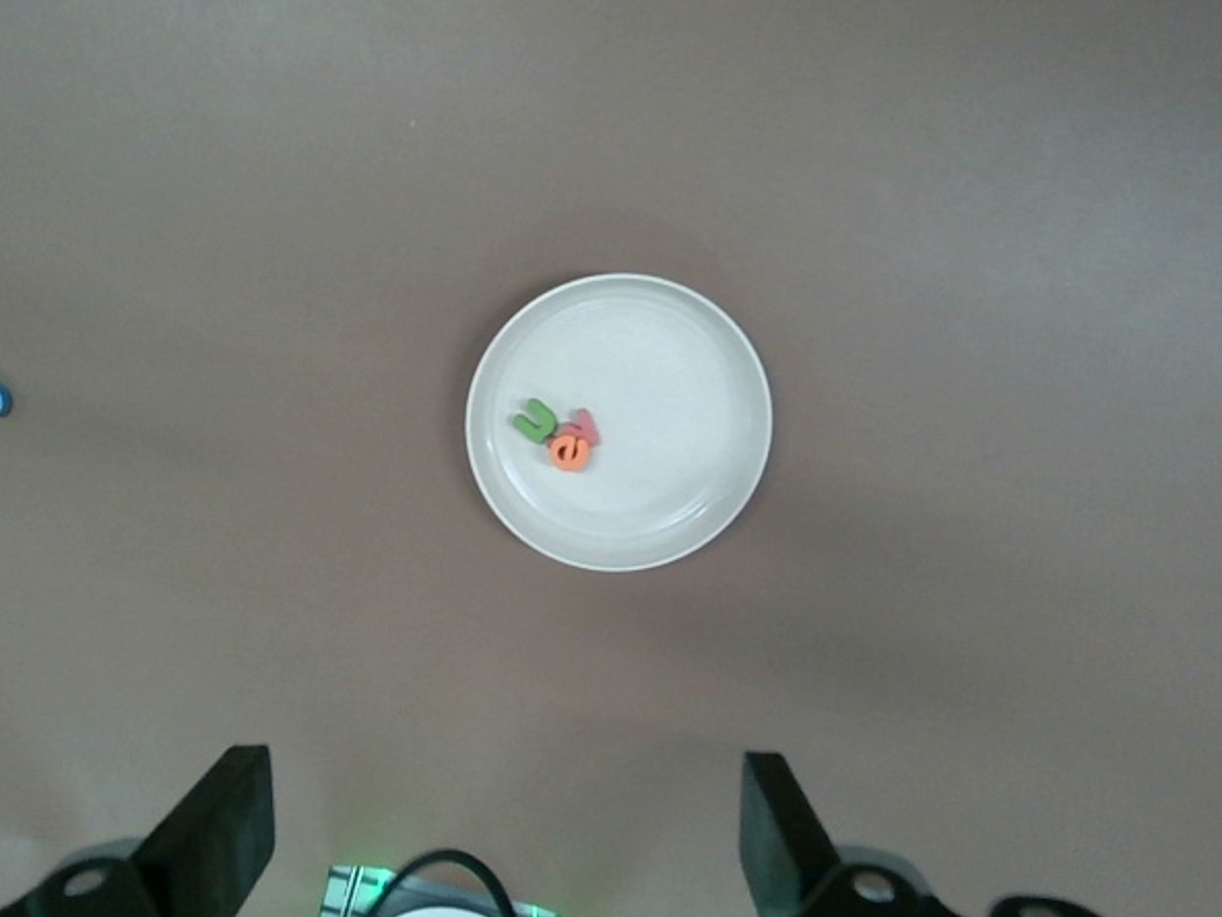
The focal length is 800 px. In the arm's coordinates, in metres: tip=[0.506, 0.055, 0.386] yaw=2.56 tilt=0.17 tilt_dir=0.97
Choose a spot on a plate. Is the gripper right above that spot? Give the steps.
Plate: at (640, 352)
Going straight down, the gripper lands at: (545, 407)
Gap right in the picture ≈ 0.062 m
Gap up in the picture ≈ 0.036 m
Picture right, in the arm's axes = (cos(yaw), sin(yaw)) = (cos(2.56), sin(2.56)) = (-0.836, 0.549)
Picture up, in the arm's axes = (-sin(yaw), cos(yaw)) = (-0.549, -0.836)
Move = gap right × picture right + gap up × picture up = 0.062 × (-0.836, 0.549) + 0.036 × (-0.549, -0.836) = (-0.072, 0.004) m
Goal = tip + move = (0.506, 0.055) + (-0.072, 0.004) = (0.434, 0.059) m
Length of the move = √((-0.072)² + 0.004²) = 0.072 m
Lined up (within 0.02 m)? 0.072 ≥ 0.02, so no
